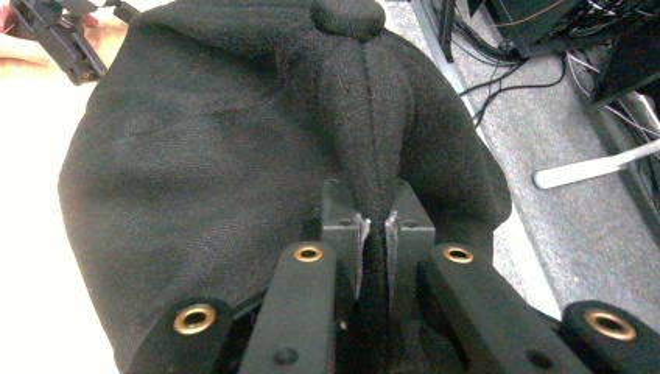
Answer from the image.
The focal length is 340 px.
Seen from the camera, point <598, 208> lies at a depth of 54.8 inches.
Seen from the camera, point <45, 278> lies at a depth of 13.3 inches.
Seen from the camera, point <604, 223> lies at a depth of 54.1 inches.
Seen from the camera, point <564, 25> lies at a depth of 57.3 inches.
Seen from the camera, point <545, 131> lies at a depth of 57.2 inches.
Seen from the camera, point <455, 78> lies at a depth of 55.6 inches.
